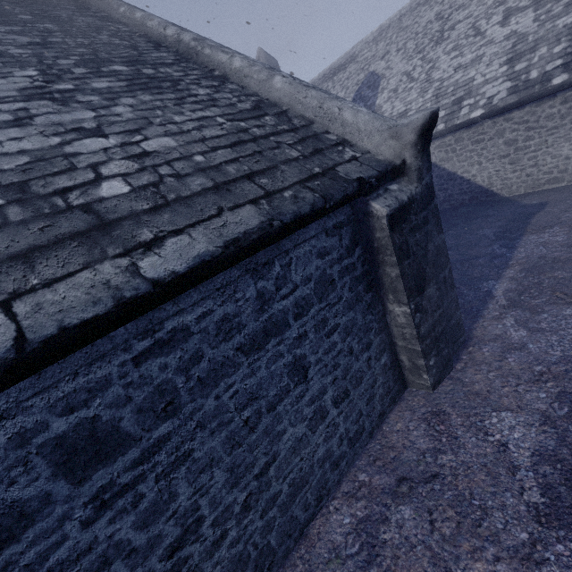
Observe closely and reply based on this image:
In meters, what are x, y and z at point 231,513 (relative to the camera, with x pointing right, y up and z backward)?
(-0.45, -1.87, -2.35)

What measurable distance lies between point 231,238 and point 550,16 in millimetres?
13404

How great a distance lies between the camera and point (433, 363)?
3.75 meters

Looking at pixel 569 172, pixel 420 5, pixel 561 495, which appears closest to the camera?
pixel 561 495

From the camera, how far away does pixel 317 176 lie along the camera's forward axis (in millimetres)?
2965

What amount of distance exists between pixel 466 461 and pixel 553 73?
11.1m

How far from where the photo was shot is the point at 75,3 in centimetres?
572

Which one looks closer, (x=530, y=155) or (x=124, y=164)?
(x=124, y=164)

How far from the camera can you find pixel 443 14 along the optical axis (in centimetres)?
1245

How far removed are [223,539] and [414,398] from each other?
2.75 metres

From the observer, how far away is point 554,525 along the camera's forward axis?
2246 mm

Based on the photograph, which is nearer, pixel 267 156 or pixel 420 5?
pixel 267 156

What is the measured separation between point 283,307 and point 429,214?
2.31 metres

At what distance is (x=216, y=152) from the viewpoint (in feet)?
9.71

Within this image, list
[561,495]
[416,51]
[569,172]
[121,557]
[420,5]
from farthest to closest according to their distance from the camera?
[420,5], [416,51], [569,172], [561,495], [121,557]

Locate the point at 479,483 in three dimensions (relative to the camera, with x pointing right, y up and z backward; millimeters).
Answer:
(1820, -1853, -2689)

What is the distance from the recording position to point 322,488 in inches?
118

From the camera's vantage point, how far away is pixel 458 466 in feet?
9.44

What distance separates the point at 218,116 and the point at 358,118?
68.8 inches

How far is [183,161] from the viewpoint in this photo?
275 cm

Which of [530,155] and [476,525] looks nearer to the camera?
[476,525]

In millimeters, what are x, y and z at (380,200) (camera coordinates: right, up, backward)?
(1039, 941, -3152)

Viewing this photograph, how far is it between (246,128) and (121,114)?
135 cm
